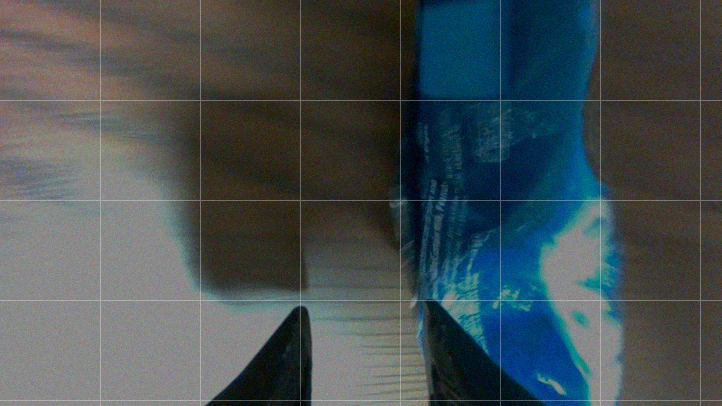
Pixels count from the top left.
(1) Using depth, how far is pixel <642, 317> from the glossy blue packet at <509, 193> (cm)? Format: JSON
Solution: {"value_cm": 10.2}
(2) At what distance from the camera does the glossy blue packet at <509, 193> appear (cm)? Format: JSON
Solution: {"value_cm": 10.6}
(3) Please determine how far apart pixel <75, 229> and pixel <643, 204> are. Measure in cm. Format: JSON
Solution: {"value_cm": 18.6}
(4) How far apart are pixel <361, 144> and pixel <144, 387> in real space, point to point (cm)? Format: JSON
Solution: {"value_cm": 9.2}
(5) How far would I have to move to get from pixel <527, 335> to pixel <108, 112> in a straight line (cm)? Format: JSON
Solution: {"value_cm": 13.5}
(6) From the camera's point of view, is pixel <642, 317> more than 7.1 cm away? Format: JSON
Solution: {"value": true}
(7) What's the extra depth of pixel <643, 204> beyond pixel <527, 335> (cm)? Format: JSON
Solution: {"value_cm": 2.1}
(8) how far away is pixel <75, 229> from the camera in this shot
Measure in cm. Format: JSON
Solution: {"value_cm": 9.0}
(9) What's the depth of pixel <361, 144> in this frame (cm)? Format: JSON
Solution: {"value_cm": 10.4}
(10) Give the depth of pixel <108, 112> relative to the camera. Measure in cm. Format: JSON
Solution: {"value_cm": 8.7}
